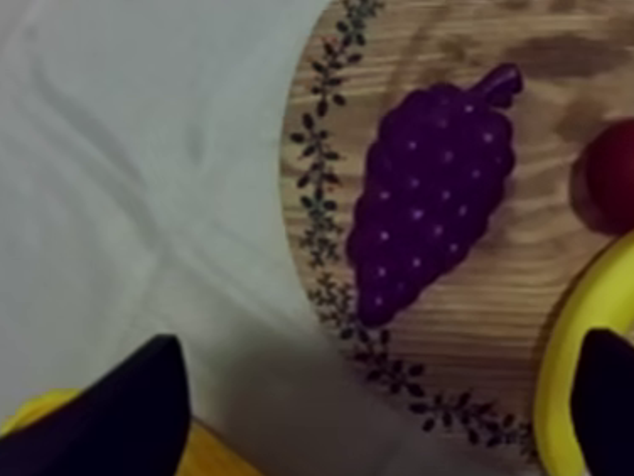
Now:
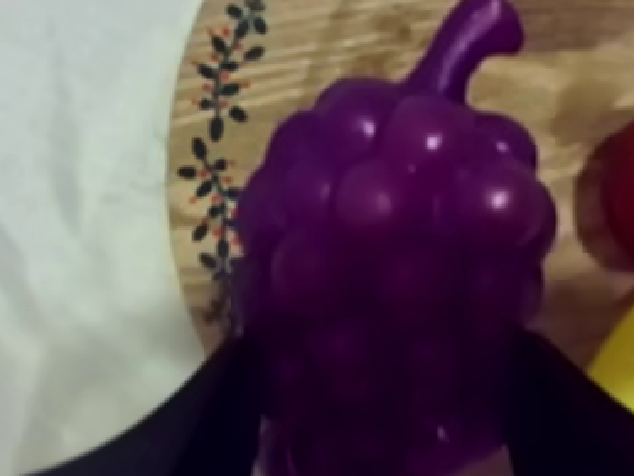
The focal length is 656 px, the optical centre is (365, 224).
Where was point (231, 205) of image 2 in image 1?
[329, 163]
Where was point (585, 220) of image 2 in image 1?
[576, 194]
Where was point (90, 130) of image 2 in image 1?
[218, 100]
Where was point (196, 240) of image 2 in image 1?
[299, 186]
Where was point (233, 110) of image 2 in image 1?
[335, 96]
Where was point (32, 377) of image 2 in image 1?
[143, 287]
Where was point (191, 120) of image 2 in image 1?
[303, 101]
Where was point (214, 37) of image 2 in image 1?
[326, 44]
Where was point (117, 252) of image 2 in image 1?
[231, 192]
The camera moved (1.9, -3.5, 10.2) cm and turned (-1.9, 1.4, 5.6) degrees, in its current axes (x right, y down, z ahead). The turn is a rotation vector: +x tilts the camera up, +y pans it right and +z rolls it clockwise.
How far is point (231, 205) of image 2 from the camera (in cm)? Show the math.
In image 1: (329, 163)
Lens distortion: small
With the camera's turn undone = (329, 163) rotated by (1.9, -1.4, -5.6) degrees = (306, 146)
Parallax in x = 306 - 231 = 75 px
Pixels from centre = 306 - 365 = -59 px
Depth = (focal length * move right - pixels from centre * move ahead) / parallax = (656 * 1.9 - (-59) * 10.2) / 75 = (1246.4 - (-601.8)) / 75 = 1848.2 / 75 = 24.6 cm
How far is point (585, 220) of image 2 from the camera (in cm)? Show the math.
In image 1: (576, 194)
Lens distortion: too large to triangulate
Depth by eye ~ 22.6 cm
